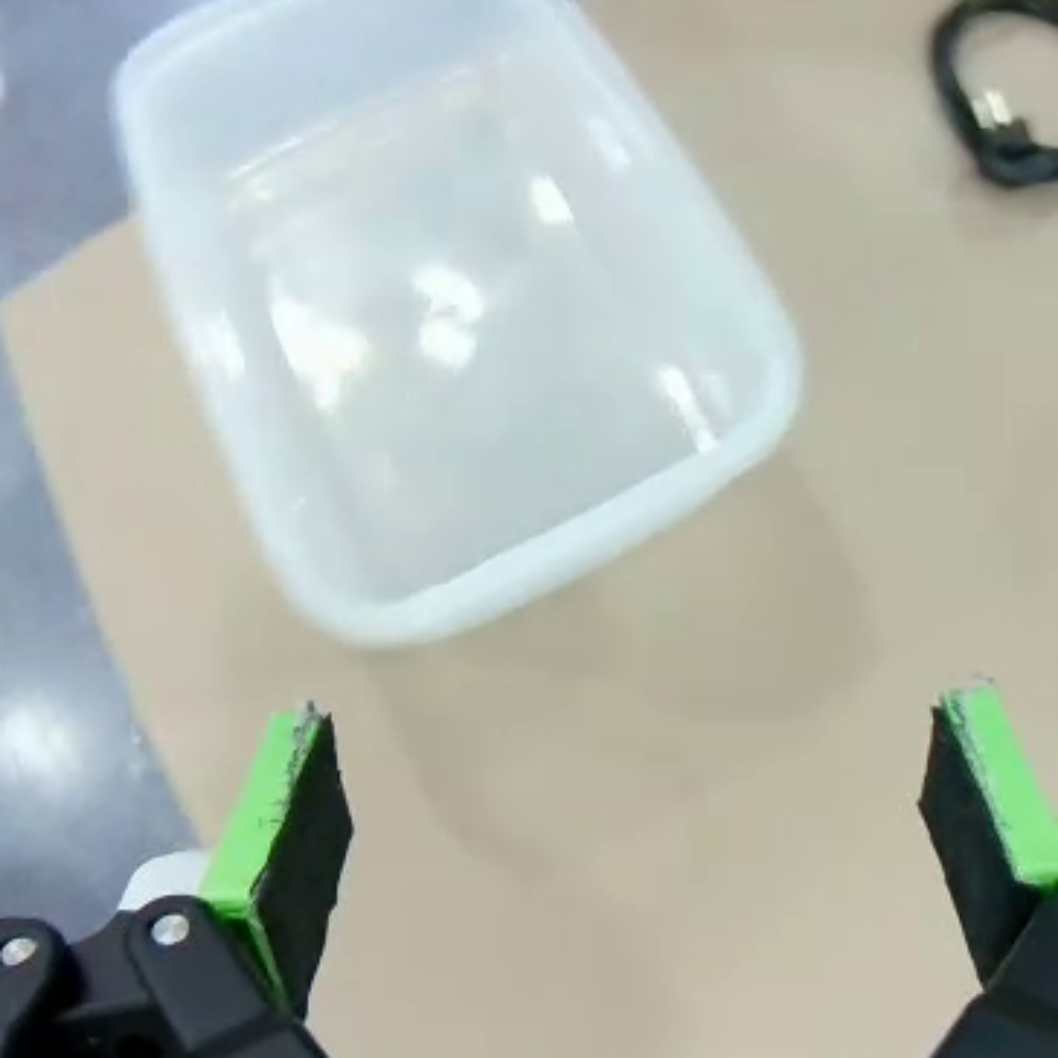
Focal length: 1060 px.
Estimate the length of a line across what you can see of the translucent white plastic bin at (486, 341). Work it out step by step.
Physical span ≈ 22.0 cm
Edge pixels: (198, 386), (679, 146)
Apparent span = √((679 - 198)² + (386 - 146)²) = 538 px
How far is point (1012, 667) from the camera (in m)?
0.464
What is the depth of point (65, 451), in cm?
50.0
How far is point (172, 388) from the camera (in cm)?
51.3
